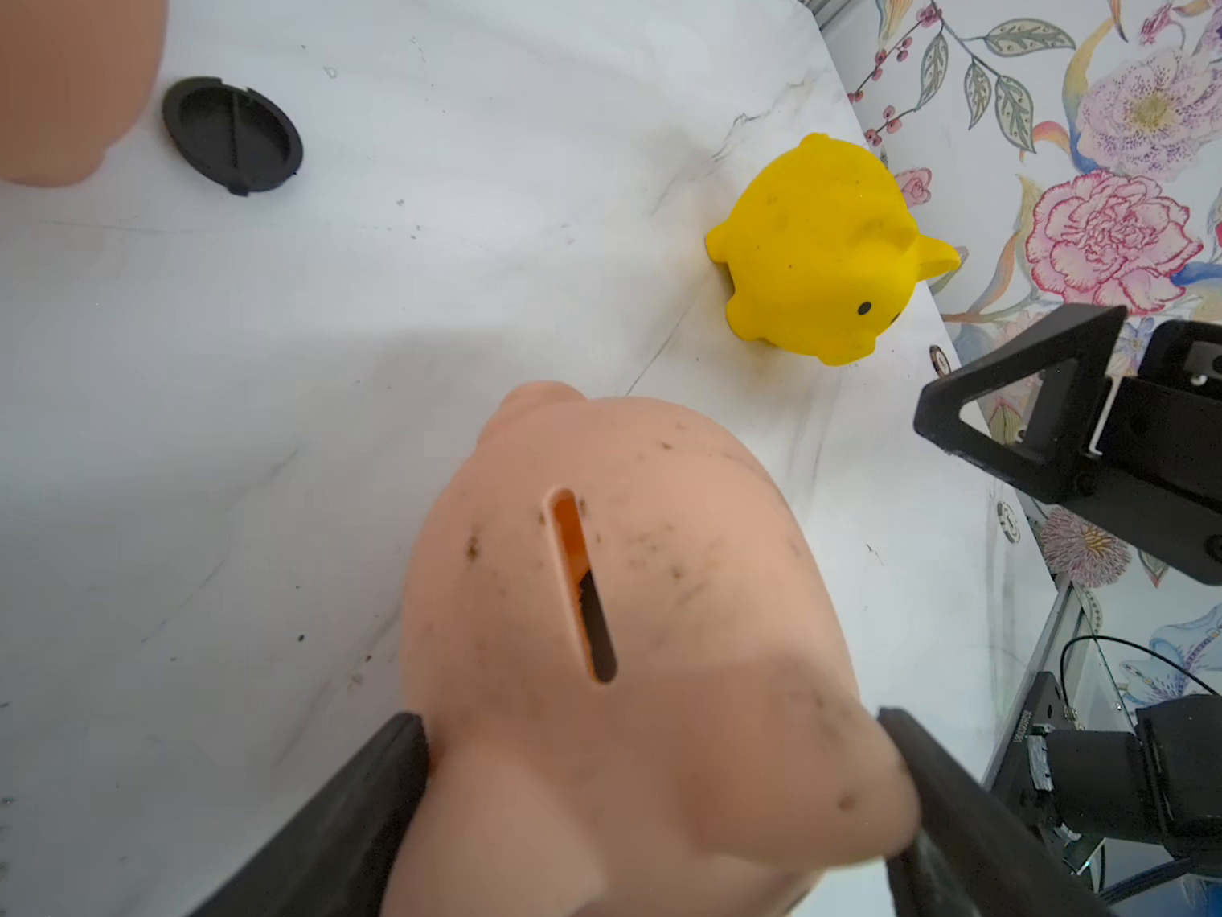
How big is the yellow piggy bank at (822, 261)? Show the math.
True size ~ 10.6 cm
Edge pixels: (748, 187), (887, 326)
Apparent size = sqrt((887 - 748)**2 + (326 - 187)**2) = 197 px
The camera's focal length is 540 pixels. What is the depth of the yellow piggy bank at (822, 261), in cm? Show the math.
Distance = focal length * true size / apparent size = 540 * 10.6 / 197 = 29.1 cm
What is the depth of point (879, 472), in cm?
39.9
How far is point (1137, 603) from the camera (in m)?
0.60
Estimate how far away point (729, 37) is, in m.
0.47
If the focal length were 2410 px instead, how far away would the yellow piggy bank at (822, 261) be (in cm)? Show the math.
Distance = focal length * true size / apparent size = 2410 * 10.6 / 197 = 129.7 cm
